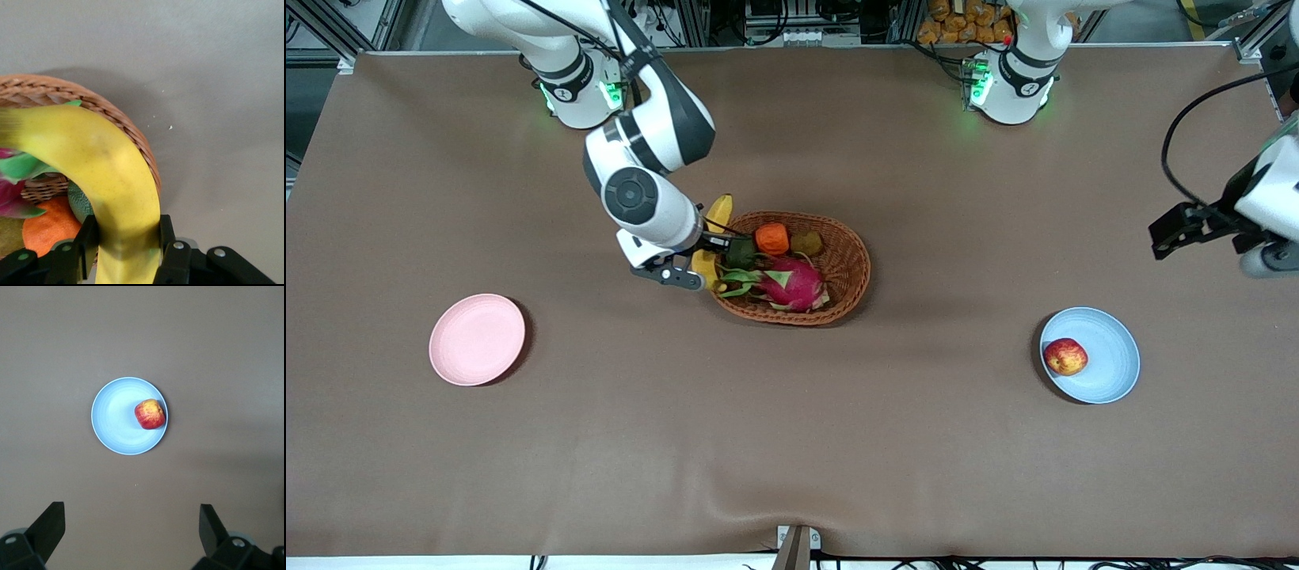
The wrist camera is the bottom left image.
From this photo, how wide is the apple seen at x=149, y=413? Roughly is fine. about 6 cm
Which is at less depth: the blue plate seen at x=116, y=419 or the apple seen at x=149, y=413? the apple
